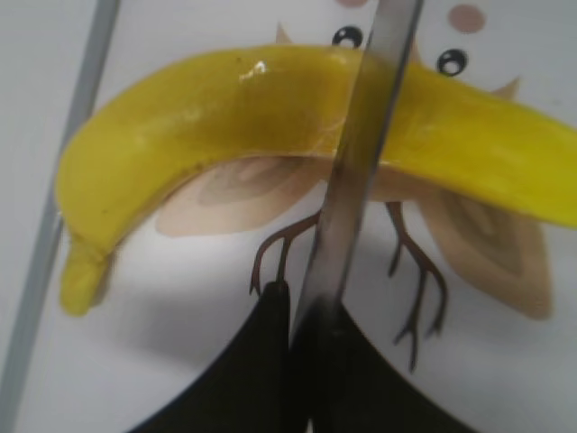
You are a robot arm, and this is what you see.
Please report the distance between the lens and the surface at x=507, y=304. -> About 0.155 meters from the camera.
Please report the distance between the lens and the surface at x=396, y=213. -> About 0.154 meters from the camera.
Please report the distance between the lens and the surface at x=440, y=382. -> About 0.155 meters from the camera.
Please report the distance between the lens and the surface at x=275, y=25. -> About 0.154 meters from the camera.
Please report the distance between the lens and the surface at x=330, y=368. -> About 0.079 meters from the camera.
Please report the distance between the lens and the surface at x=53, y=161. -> About 0.156 meters from the camera.
